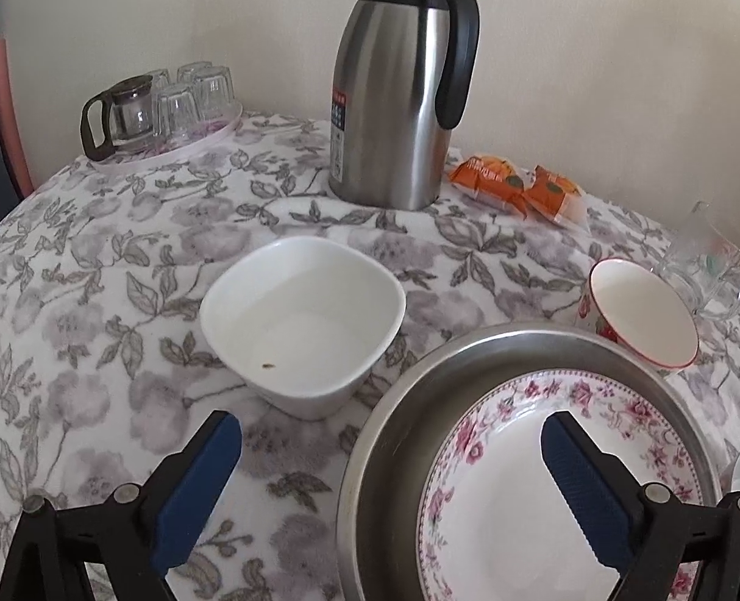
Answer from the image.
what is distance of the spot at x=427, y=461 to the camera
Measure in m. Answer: 0.157
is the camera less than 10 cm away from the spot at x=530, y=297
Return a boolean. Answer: false
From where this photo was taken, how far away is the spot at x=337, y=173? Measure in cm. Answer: 37.5
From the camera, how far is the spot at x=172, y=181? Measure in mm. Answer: 404
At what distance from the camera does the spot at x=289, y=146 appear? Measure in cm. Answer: 47.1
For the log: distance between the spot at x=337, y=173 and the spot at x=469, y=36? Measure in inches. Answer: 7.8
